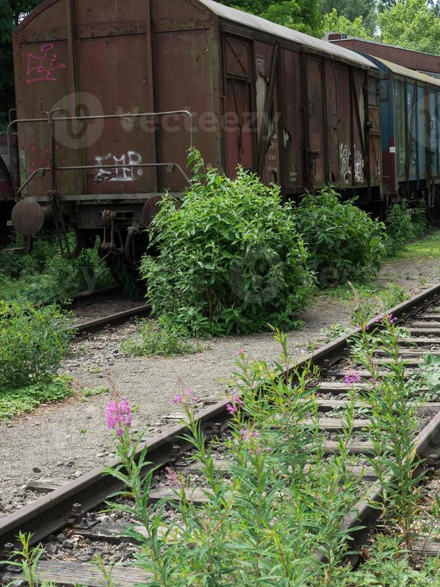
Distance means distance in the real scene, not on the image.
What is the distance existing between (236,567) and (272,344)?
5.59 m

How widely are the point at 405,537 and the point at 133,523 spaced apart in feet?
4.01

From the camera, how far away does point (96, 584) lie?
311 centimetres

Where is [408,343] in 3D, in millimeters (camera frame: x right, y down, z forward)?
(1803, 480, 7694)

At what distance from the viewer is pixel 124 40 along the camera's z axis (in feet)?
34.2

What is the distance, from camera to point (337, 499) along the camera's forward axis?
117 inches

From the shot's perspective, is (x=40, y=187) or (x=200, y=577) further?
(x=40, y=187)

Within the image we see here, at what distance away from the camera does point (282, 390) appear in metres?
3.20

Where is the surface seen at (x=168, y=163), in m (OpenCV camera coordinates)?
(-0.65, -1.64, 10.14)

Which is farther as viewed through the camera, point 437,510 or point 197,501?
point 197,501

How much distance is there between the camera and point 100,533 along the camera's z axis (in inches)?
145

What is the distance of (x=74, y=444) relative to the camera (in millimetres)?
5091

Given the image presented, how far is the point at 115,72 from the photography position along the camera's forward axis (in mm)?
10563

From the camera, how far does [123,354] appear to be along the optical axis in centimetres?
782

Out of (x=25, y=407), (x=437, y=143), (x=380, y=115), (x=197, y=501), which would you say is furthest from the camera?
(x=437, y=143)

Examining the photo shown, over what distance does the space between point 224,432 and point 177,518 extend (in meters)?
1.30

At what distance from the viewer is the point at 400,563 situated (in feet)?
9.58

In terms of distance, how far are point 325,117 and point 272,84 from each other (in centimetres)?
215

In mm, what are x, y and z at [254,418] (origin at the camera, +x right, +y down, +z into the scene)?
(149, 543, 3503)

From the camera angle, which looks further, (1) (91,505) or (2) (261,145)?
(2) (261,145)

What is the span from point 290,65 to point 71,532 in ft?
32.0

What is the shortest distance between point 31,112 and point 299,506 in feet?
30.7

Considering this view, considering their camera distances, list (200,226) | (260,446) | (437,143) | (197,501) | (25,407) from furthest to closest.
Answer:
(437,143)
(200,226)
(25,407)
(197,501)
(260,446)
